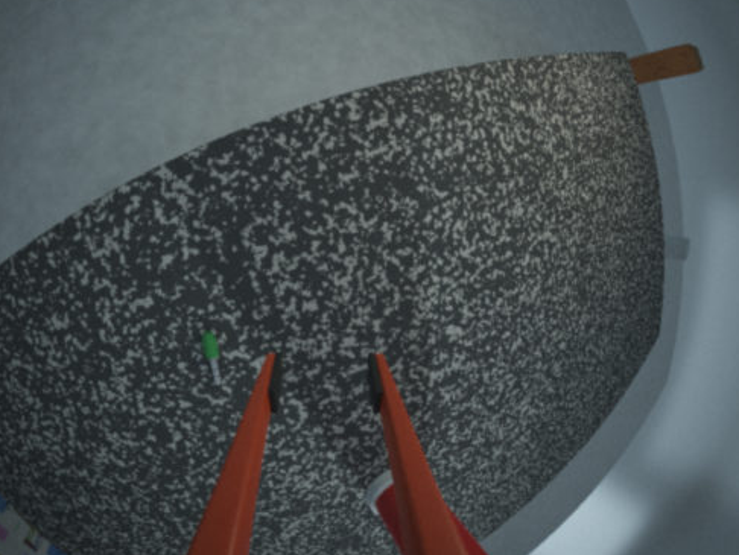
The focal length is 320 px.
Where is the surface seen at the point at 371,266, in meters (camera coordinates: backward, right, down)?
(-0.310, 0.002, -0.010)

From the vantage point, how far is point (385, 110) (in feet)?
0.941

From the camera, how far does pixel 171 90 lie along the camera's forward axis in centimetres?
67.6

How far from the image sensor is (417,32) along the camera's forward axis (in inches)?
36.88

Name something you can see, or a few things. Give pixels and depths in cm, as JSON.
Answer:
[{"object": "plug", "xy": [212, 352], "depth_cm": 25.1}]

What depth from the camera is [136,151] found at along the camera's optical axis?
67.4cm

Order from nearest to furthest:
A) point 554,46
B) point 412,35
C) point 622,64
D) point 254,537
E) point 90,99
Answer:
point 254,537, point 622,64, point 90,99, point 412,35, point 554,46

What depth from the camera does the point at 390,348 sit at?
0.336 m

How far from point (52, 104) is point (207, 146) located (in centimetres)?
94.5

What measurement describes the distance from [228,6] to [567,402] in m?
1.386

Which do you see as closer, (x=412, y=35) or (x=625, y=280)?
(x=625, y=280)

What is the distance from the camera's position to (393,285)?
1.059 feet

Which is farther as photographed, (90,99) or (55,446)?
(90,99)

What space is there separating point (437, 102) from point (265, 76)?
0.724 meters

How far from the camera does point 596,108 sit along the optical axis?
0.446 meters

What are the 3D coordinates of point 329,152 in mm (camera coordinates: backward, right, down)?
(-273, -35, -113)

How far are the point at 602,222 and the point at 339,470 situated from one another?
586mm

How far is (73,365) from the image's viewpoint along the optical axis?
208mm
